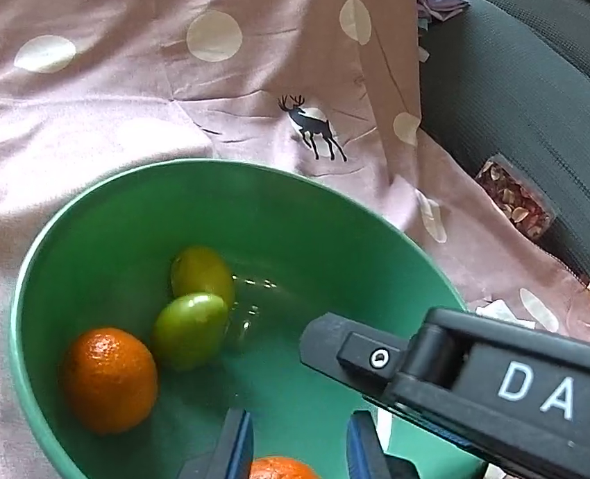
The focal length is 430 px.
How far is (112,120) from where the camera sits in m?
0.359

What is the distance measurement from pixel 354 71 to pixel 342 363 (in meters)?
0.485

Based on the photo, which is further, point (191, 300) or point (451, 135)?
point (451, 135)

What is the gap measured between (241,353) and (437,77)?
0.595 m

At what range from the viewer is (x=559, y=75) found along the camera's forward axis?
611 mm

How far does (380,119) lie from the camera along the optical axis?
1.822 ft

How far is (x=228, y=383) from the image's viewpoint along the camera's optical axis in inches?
8.32

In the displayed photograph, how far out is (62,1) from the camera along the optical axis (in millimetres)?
386

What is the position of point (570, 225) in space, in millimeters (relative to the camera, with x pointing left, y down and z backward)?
(-394, -37, -523)

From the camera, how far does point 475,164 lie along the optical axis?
0.578 m

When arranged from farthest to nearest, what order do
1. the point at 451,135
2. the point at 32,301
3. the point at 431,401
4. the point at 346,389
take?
the point at 451,135 > the point at 346,389 > the point at 32,301 > the point at 431,401

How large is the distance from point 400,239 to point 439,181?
0.384 metres

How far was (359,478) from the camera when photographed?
3.41 inches

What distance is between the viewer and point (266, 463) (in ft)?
0.506

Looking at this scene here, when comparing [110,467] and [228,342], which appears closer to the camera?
[110,467]

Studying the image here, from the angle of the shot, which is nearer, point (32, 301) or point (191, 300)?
point (32, 301)

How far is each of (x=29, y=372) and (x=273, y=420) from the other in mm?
132

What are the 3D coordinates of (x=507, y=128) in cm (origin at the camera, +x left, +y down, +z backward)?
(-32.0, -18.3, -58.4)

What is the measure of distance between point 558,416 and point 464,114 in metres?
0.645

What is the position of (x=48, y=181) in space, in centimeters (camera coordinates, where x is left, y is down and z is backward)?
(17.7, -4.9, -27.2)

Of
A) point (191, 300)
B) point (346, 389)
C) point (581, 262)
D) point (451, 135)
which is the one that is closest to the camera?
point (191, 300)

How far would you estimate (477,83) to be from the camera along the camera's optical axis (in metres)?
0.623

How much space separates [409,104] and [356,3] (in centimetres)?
17.4
